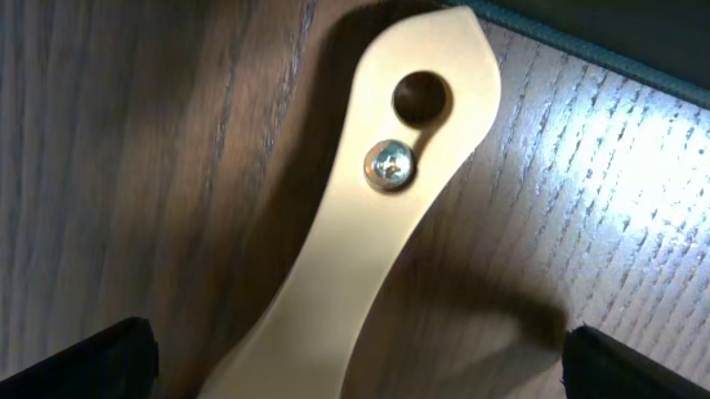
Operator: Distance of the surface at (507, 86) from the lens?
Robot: Depth: 0.08 m.
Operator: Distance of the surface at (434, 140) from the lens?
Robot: Depth: 0.07 m.
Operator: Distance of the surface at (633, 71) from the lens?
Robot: Depth: 0.08 m.
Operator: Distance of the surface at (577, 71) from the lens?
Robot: Depth: 0.08 m.
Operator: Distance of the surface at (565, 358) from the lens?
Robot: Depth: 0.09 m.
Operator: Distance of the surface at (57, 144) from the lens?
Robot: Depth: 0.10 m.
